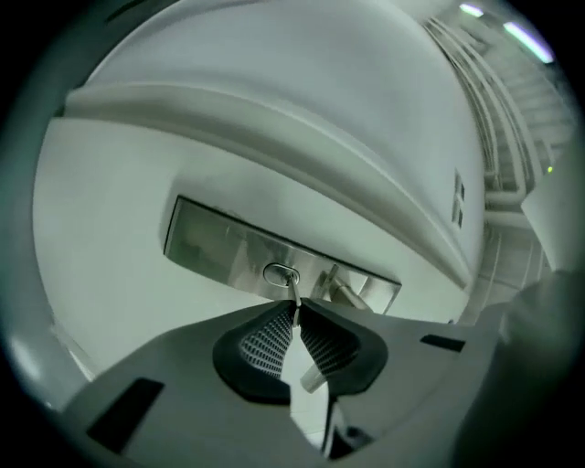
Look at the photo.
What's the camera depth reading for the lever handle located at 345,291?
about 14.2 centimetres
Depth to the steel lock plate located at 206,240, please.
about 11.8 centimetres
Ranking the spot at pixel 334,110 and the lock cylinder located at 280,273 by distance from the camera, which comes out farther?
the spot at pixel 334,110
Please tell me the depth of the spot at pixel 324,226 as seen from the camera.
about 14.3 centimetres
Please report the distance between the lens and the spot at pixel 314,207.
about 13.8 centimetres
How far apart are the lock cylinder located at 280,273 and the spot at pixel 324,226 in real space, point to point?
about 6.7 centimetres
